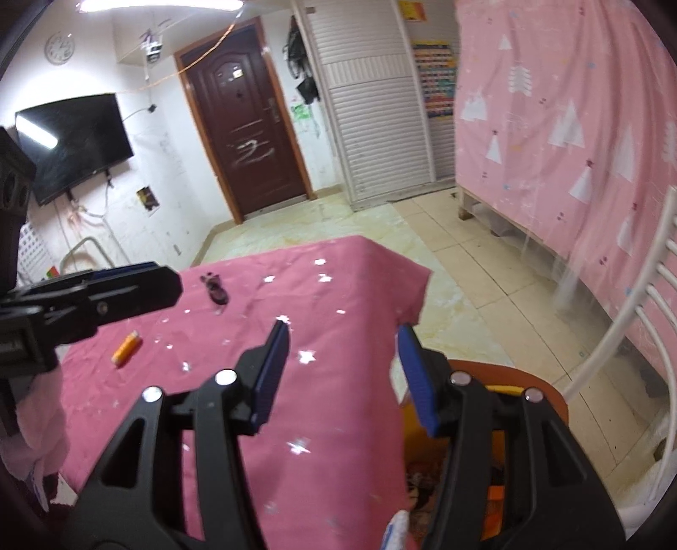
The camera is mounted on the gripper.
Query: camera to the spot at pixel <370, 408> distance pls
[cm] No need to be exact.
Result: 16 centimeters.
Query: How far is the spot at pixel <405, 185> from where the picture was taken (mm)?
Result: 2070 millimeters.
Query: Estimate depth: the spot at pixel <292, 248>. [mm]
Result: 337 millimeters.
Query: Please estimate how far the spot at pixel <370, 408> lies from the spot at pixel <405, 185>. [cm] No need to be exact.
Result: 213 centimeters.
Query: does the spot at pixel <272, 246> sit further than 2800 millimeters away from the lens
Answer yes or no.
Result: No.
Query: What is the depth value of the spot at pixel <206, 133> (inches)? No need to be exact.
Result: 81 inches.
